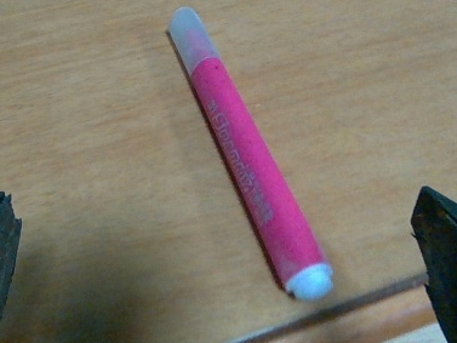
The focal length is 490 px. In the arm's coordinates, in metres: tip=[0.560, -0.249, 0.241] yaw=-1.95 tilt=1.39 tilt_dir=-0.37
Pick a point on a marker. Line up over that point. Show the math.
Marker: pixel (249, 152)
Where the gripper would land: (198, 340)
Error right in the picture ≈ 0.020 m
Error up in the picture ≈ 0.054 m
Picture right, in the arm's axes = (cos(yaw), sin(yaw)) = (cos(-1.95), sin(-1.95)) = (-0.370, -0.929)
Picture up, in the arm's axes = (-sin(yaw), cos(yaw)) = (0.929, -0.370)
Move = error right × picture right + error up × picture up = 0.020 × (-0.370, -0.929) + 0.054 × (0.929, -0.370) = (0.043, -0.039) m
Target = tip + move = (0.560, -0.249) + (0.043, -0.039) = (0.603, -0.288) m
Distance to move = √(0.043² + (-0.039)²) = 0.058 m
Already lined up (within 0.02 m)? 0.058 ≥ 0.02, so no
